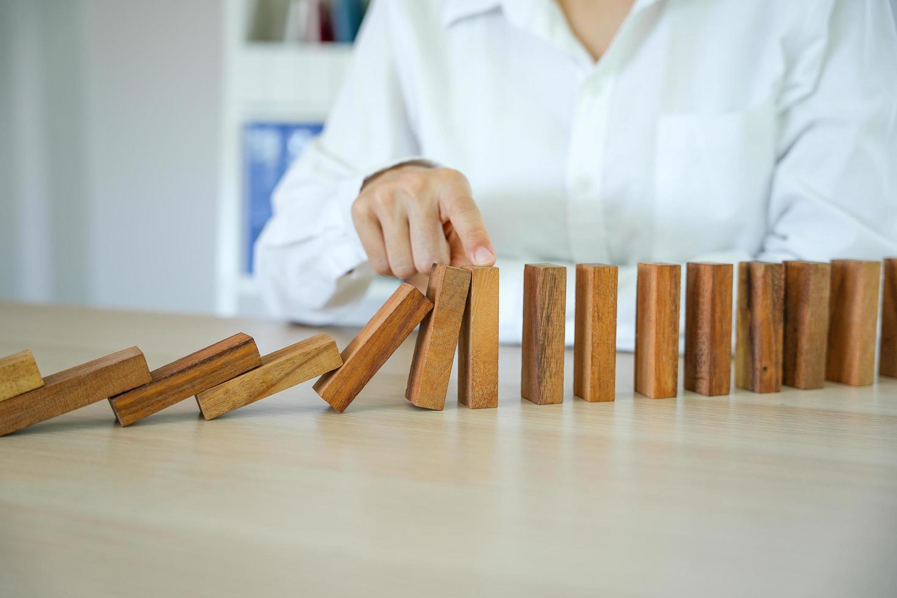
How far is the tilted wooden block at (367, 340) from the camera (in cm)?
47.8
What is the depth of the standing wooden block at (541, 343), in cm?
49.6
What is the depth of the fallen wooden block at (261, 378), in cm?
46.2
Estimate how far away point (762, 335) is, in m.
0.55
